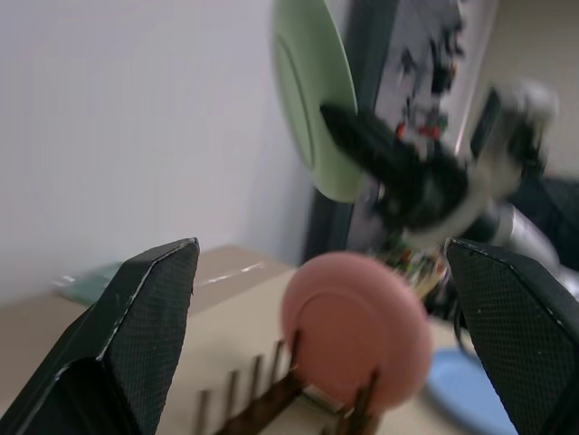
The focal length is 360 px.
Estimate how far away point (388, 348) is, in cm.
37.0
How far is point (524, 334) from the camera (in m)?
0.07
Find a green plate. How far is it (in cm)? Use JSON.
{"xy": [312, 70], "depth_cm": 28.7}
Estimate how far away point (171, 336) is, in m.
0.08
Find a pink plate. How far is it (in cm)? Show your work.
Location: (356, 313)
Opposite edges: (283, 304), (430, 358)
Size in pixels = √((430 - 283)² + (358 - 304)²) = 157 px
Real size ≈ 17.7 cm
Distance from the camera = focal length · real size / size in pixels = 360 · 17.7 / 157 = 40.6 cm
